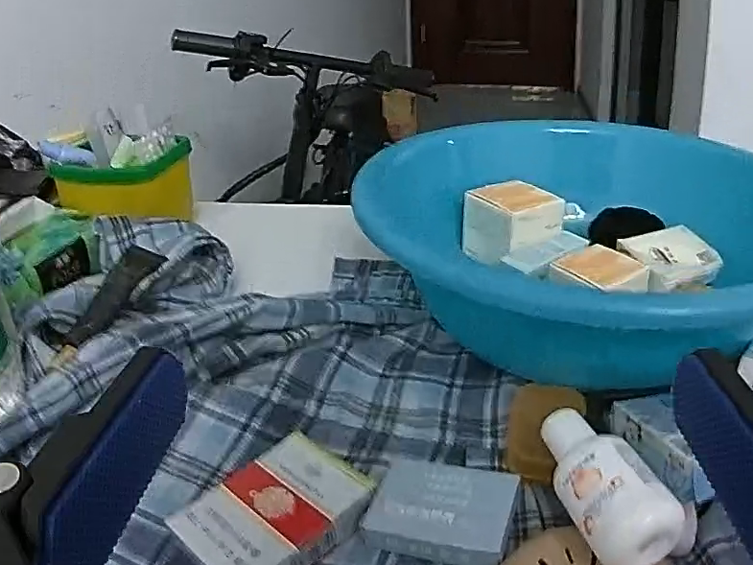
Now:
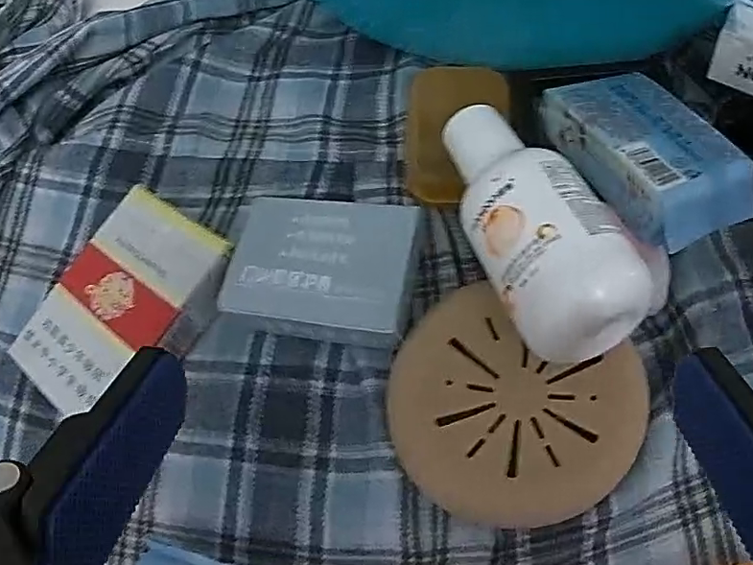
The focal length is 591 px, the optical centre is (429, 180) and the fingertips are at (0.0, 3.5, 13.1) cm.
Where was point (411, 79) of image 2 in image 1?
[511, 392]
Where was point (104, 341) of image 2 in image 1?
[264, 531]
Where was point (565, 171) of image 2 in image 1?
[628, 449]
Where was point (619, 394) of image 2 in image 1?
out of view
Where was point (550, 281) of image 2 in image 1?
[617, 511]
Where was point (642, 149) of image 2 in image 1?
[680, 438]
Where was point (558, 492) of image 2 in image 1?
out of view
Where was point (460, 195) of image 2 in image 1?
[552, 468]
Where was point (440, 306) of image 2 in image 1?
[531, 541]
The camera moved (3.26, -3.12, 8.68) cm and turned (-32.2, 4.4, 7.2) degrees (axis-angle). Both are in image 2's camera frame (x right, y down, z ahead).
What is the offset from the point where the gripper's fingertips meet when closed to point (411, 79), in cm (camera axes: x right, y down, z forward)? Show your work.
Same point in image 1: (511, 392)
Lens distortion: too large to triangulate
Depth by eye ≈ 24.3 cm
Right of the camera = (x − centre x) × depth ÷ focal length = (411 − 429) × 24.3 ÷ 591 = -0.7 cm
Down from the camera = (y − centre y) × depth ÷ focal length = (79 − 180) × 24.3 ÷ 591 = -4.2 cm
From the fingertips = (right, down, depth) − fingertips = (-0.7, -4.2, 24.3) − (0.0, 3.5, 13.1) = (-0.7, -7.7, 11.2) cm
Would closing now pinch that exact spot? no
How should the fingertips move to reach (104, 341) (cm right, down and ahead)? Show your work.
Same point in image 1: (264, 531)
Lens distortion: too large to triangulate
Depth by eye ≈ 17.7 cm
Right of the camera ≈ -11.3 cm
Down from the camera ≈ 5.6 cm
From the fingertips = (right, down, depth) − fingertips = (-11.3, 5.6, 17.7) − (0.0, 3.5, 13.1) = (-11.3, 2.1, 4.6) cm
Would closing now pinch that exact spot? no
